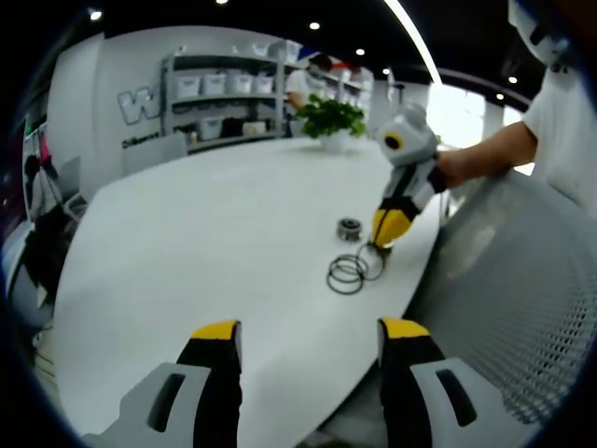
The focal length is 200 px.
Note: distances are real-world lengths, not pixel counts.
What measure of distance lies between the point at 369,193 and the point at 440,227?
0.645ft

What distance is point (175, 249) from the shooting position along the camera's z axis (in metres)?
0.262

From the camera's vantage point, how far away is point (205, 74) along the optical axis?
173.4cm

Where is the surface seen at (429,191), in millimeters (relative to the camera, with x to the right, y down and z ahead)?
(146, -44, 196)

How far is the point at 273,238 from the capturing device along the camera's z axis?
11.76 inches

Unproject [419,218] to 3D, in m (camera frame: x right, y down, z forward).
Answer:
(0.245, -0.022, 0.374)

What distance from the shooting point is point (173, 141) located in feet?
3.101

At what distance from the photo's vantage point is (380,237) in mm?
217

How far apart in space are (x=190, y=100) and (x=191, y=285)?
2.153 metres

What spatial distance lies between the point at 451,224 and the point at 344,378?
369mm

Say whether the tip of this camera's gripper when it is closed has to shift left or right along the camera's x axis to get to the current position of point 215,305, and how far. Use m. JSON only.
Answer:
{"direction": "left", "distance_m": 0.100}

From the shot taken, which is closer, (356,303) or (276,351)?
(276,351)

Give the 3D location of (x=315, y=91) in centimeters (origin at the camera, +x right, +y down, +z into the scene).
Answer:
(10.3, -130.8, 155.1)

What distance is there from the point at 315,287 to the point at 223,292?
10.7 cm

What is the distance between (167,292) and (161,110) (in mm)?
2637

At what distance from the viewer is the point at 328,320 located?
0.598 feet

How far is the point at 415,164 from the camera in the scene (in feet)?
0.760

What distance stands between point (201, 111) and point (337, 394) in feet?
9.541

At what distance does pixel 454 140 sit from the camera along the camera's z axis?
10.836 ft

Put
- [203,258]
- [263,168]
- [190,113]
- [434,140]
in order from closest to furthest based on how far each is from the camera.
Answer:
[434,140] → [203,258] → [263,168] → [190,113]

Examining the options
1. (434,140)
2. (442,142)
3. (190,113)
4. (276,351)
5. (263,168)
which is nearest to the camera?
(276,351)

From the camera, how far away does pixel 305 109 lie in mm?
856

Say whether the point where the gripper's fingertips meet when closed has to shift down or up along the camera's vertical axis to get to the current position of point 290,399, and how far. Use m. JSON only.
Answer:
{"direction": "down", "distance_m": 0.076}

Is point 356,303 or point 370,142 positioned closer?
point 356,303

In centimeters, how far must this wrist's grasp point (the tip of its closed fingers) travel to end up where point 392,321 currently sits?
5.0

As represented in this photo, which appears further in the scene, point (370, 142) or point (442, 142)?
point (442, 142)

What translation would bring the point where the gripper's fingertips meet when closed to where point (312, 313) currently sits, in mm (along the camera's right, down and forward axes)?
(5, 27, 75)
